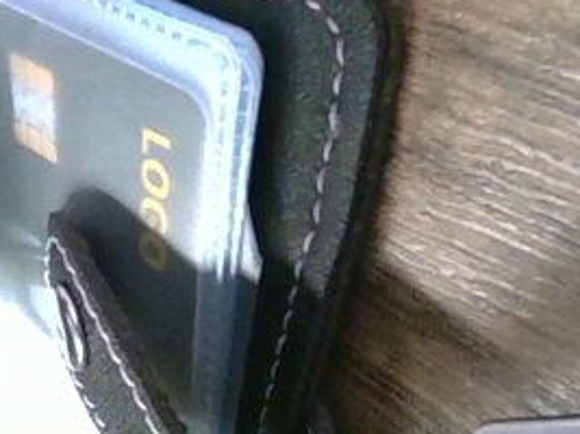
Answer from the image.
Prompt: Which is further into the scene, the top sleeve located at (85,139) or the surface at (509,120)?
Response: My answer is the top sleeve located at (85,139).

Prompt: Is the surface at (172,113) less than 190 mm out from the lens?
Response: Yes

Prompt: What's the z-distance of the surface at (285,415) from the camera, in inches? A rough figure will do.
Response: Approximately 3 in.

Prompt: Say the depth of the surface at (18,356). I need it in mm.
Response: About 120 mm.

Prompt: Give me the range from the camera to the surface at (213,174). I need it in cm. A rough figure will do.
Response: The camera is 8 cm from the surface at (213,174).

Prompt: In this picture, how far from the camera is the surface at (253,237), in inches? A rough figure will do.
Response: I'd say 3 in.

